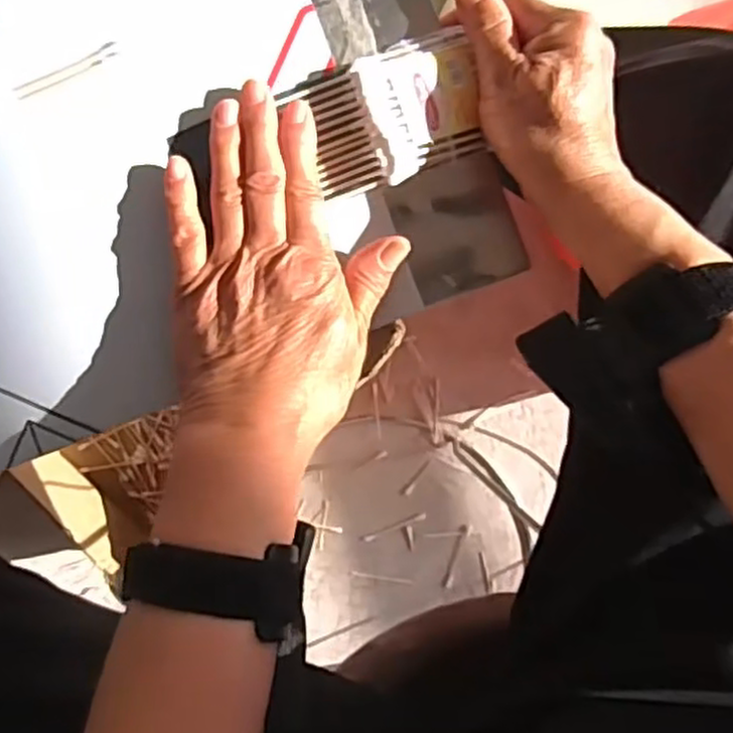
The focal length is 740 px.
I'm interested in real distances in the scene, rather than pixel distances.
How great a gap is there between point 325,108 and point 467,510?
615 mm

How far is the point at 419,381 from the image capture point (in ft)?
2.787

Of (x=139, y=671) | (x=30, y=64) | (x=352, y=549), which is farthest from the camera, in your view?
(x=352, y=549)

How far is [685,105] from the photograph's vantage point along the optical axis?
1.349 feet

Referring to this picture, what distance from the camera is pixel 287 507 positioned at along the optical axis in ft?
1.014

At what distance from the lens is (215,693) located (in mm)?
271

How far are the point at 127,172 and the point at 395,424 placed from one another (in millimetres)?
557

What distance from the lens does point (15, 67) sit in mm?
317

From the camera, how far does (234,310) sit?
0.325 meters

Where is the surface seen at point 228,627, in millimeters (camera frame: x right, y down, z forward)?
(-52, 95, 282)

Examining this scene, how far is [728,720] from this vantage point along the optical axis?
0.323 meters

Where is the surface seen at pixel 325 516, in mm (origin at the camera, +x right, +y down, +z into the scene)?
(-49, 161, 841)

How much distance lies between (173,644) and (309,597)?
23.43 inches

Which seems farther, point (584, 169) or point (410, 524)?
point (410, 524)

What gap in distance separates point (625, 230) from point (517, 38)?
0.349 feet

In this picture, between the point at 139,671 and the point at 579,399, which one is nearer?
the point at 139,671

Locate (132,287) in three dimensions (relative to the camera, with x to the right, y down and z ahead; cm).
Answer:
(-11.4, -3.8, 34.5)

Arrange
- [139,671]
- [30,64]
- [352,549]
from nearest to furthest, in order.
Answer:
[139,671] < [30,64] < [352,549]

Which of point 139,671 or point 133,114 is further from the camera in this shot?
point 133,114

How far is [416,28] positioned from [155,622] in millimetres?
291

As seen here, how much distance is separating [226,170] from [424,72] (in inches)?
4.19

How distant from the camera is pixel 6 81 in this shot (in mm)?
317

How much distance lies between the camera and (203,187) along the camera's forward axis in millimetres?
335
